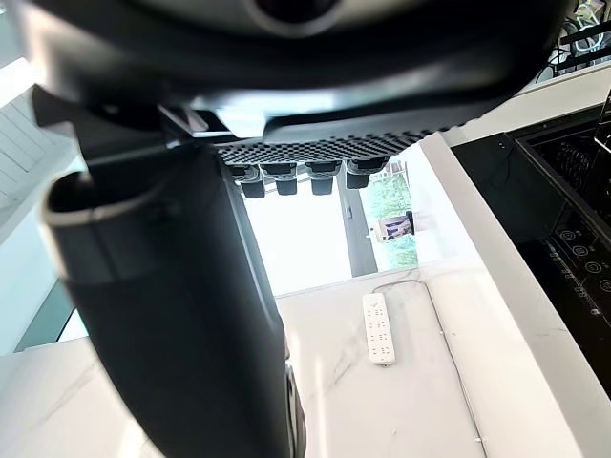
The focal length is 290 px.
What depth would a depth sensor at the camera report for point 256,377, in metres? Leave out the unit.
0.063

What depth would a depth sensor at the camera report for point 455,366, in metres? Leave out the unit.
0.763

What depth would a depth sensor at the camera report for point 441,325, in metres? Leave out the unit.
0.836

What depth would a depth sensor at the camera report for point 63,91, in metres? Leave out the unit.
0.044

